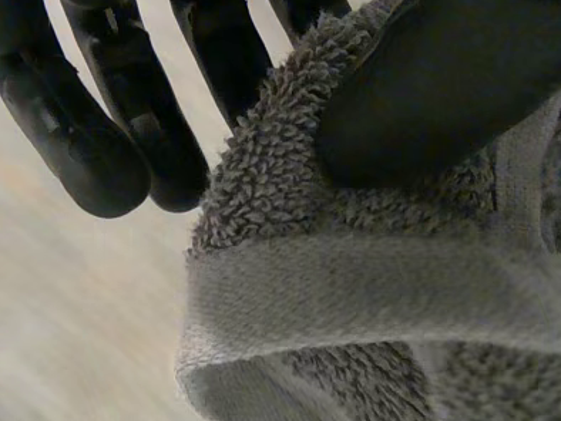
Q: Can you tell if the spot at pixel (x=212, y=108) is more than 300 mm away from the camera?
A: Yep
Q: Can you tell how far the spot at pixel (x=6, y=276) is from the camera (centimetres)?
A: Maybe 50 cm.
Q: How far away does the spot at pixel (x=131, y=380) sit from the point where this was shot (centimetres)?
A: It's about 51 cm away.
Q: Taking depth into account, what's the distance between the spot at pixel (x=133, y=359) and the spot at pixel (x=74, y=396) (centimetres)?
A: Straight line: 6 cm.
